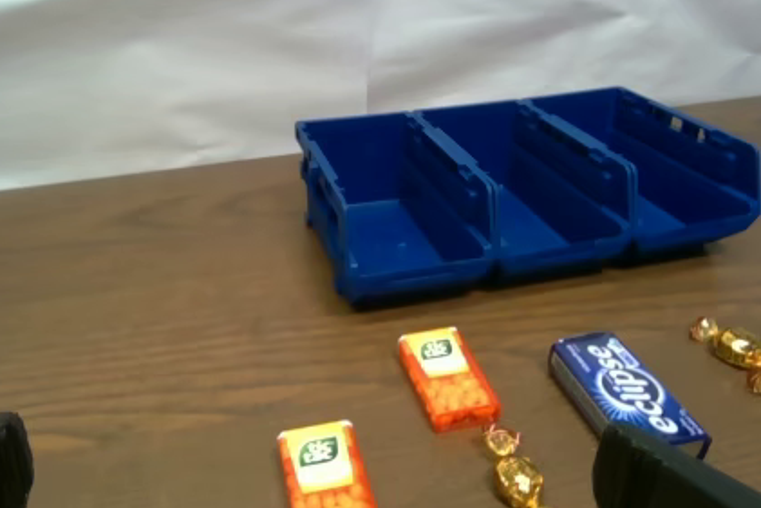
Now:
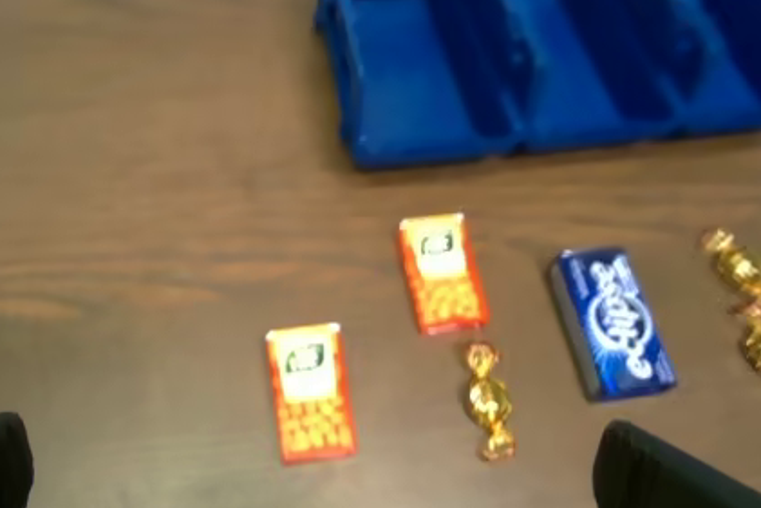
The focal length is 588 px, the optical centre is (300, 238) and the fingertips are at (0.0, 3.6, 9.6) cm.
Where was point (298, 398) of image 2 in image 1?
[315, 488]
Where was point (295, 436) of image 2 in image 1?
out of view
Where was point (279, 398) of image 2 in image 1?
[295, 494]
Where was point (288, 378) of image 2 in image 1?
[302, 471]
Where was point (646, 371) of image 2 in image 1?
[671, 427]
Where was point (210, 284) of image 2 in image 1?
[222, 409]
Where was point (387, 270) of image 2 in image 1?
[394, 382]
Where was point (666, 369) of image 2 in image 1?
[692, 425]
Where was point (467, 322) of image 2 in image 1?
[480, 416]
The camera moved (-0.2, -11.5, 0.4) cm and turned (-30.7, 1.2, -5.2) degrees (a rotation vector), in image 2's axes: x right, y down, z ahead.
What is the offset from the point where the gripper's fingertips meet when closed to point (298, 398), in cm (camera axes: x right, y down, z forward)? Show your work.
Match in image 1: (315, 488)
Lens distortion: small
With the camera's turn undone = (315, 488) rotated by (30.7, -1.2, 5.2) degrees = (295, 159)
Parallax in y = 159 - 398 = -239 px
Pixels from centre = 159 - 238 = -79 px
Depth = (focal length * move down - pixels from centre * move ahead) / parallax = (588 * (-11.5) - (-79) * 0.4) / (-239) = (-6762 - (-31.6)) / (-239) = -6730.4 / (-239) = 28.2 cm
Right of the camera = (x - centre x) * depth / focal length = (298 - 300) * 28.2 / 588 = -0.1 cm
Down from the camera = (y - centre y) * depth / focal length = (398 - 238) * 28.2 / 588 = 7.7 cm
From the fingertips = (right, down, depth) - fingertips = (-0.1, 7.7, 28.2) - (0.0, 3.6, 9.6) = (-0.1, 4.1, 18.6) cm
Between the fingers? no
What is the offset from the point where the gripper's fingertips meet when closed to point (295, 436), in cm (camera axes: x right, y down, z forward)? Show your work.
Match in image 1: out of view, so can't triangulate
Estimated depth ~ 27.9 cm
Right of the camera = (x - centre x) * depth / focal length = (295 - 300) * 27.9 / 588 = -0.2 cm
Down from the camera = (y - centre y) * depth / focal length = (436 - 238) * 27.9 / 588 = 9.4 cm
From the fingertips = (right, down, depth) - fingertips = (-0.2, 9.4, 27.9) - (0.0, 3.6, 9.6) = (-0.2, 5.8, 18.3) cm
Between the fingers? no
